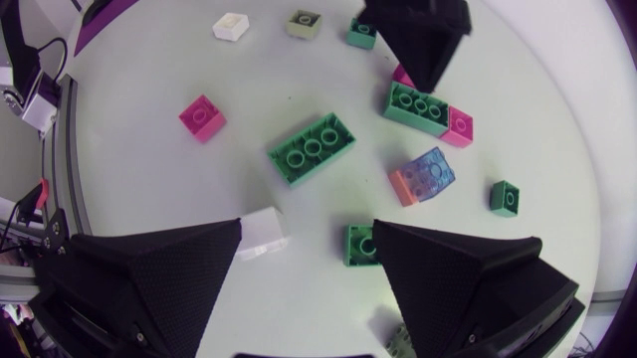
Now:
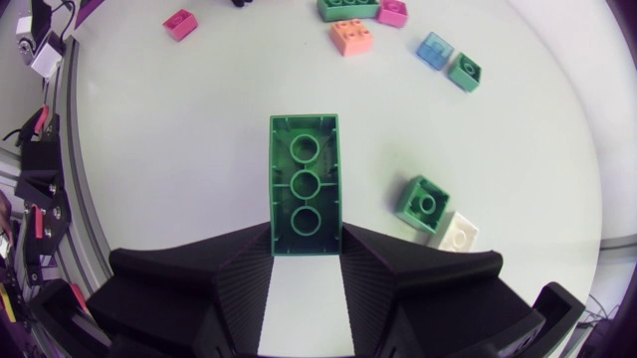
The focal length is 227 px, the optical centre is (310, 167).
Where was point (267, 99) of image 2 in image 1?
[324, 258]
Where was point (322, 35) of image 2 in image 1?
[383, 166]
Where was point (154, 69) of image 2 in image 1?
[175, 181]
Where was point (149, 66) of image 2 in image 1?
[168, 173]
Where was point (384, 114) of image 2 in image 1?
hidden
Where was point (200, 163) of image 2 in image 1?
[256, 316]
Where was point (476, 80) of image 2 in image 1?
[514, 211]
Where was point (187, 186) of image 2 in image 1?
[244, 333]
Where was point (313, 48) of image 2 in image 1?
[373, 187]
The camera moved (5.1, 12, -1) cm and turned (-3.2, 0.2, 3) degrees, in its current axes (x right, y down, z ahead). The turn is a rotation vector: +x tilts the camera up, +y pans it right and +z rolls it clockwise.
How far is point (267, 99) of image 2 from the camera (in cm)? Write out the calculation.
Match in image 1: (324, 258)
Lens distortion: small
Corrected for the turn = (324, 258) rotated by (3.2, -0.2, -3) degrees = (327, 243)
Parallax in y = 243 − 99 = 144 px
Pixels from centre = 243 − 167 = 76 px
Depth = (focal length × move down − pixels from centre × move ahead) / parallax = (227 × 12 − 76 × (-1)) / 144 = (2724 − (-76)) / 144 = 2800 / 144 = 19.4 cm
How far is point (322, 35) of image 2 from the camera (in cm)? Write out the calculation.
Match in image 1: (383, 166)
Lens distortion: too large to triangulate
Depth ≈ 20.4 cm
